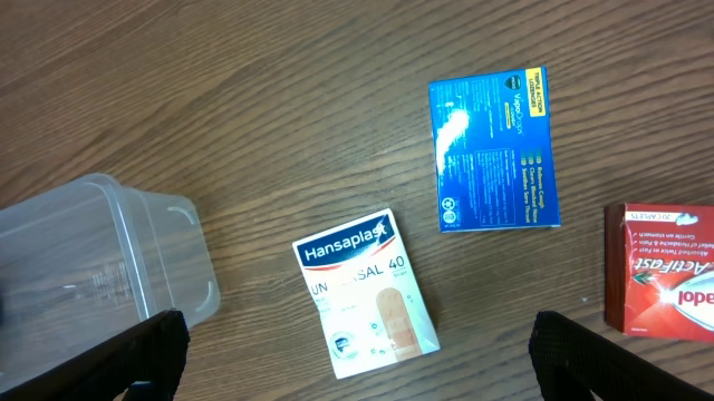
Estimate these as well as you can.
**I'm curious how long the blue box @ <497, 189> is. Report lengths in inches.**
The actual length of the blue box @ <497, 189> is close to 4.4 inches.

